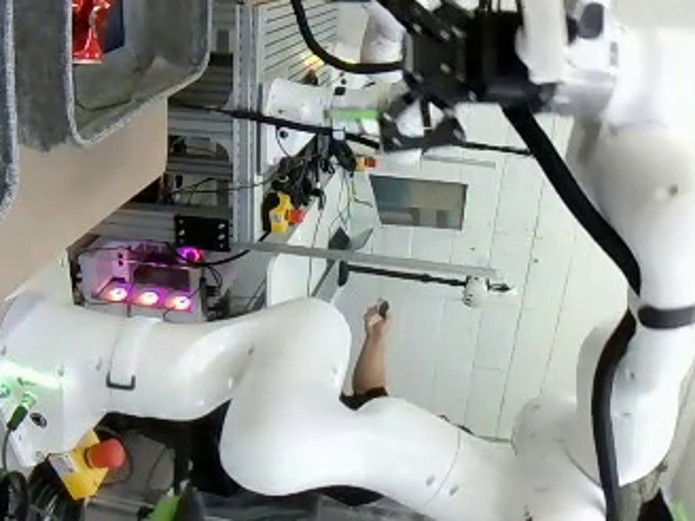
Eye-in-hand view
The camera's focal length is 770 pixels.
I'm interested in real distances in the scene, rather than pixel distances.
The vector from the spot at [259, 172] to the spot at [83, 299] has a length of 0.97 meters.
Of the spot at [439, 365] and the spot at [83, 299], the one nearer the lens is the spot at [83, 299].
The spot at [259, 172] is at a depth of 1.88 meters.
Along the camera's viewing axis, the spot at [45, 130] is 0.53 meters out.
